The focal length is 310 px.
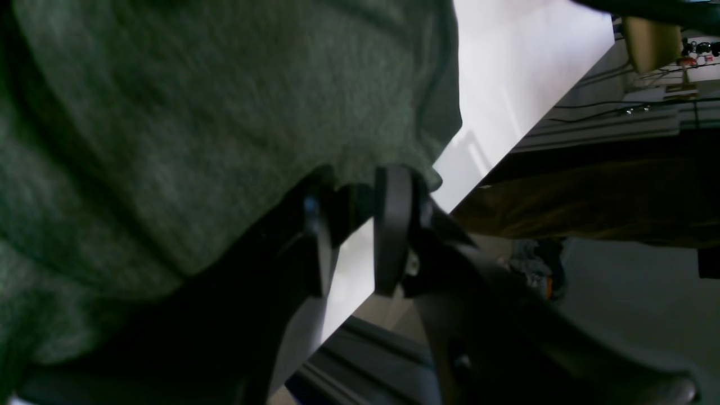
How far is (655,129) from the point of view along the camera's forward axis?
2.016 feet

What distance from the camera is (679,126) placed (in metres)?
0.59

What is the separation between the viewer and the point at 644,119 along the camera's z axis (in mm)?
625
